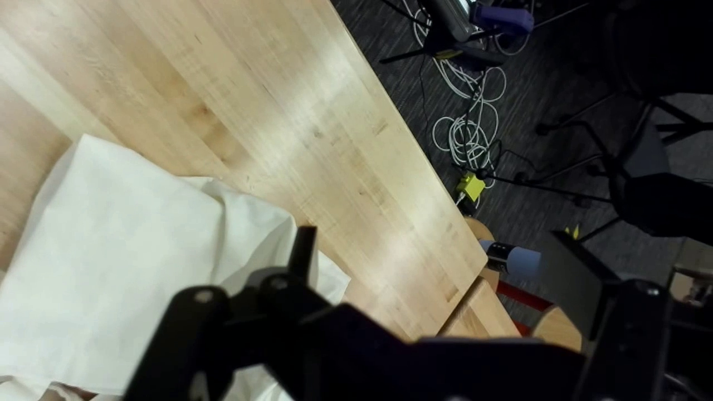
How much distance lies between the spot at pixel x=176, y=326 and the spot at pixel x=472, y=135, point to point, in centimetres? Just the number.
184.5
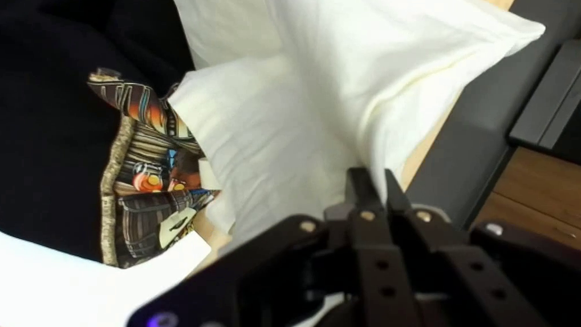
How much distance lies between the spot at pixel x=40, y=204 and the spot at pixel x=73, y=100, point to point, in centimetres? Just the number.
10.0
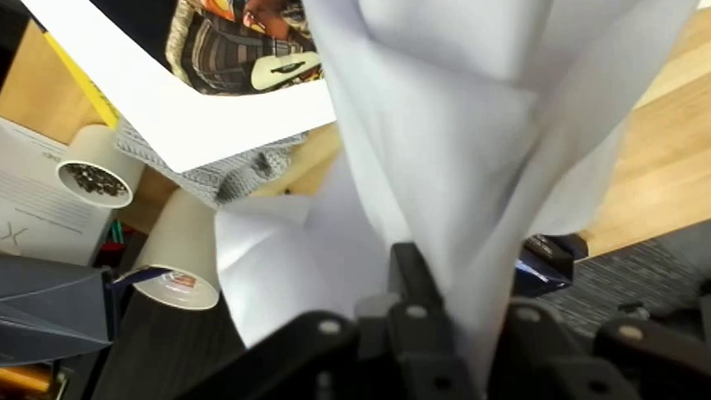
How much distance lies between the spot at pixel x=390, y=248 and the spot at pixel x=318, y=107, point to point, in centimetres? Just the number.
32.6
